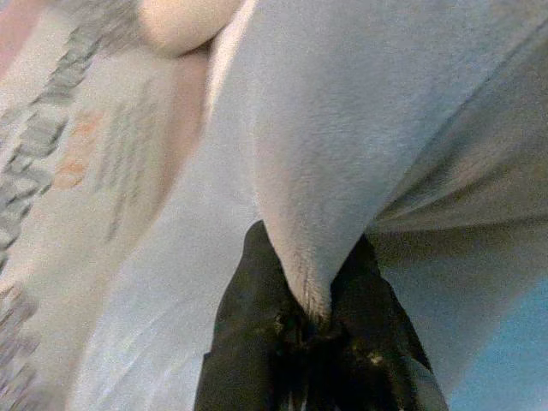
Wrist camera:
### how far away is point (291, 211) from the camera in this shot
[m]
0.062 meters

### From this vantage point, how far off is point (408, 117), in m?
0.060 meters

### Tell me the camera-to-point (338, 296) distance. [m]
0.061 meters

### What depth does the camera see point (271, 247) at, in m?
0.064 meters

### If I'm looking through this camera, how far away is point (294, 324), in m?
0.059 meters

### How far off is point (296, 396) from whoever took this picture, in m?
0.059 meters

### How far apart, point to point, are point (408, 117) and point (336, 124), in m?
0.013 meters

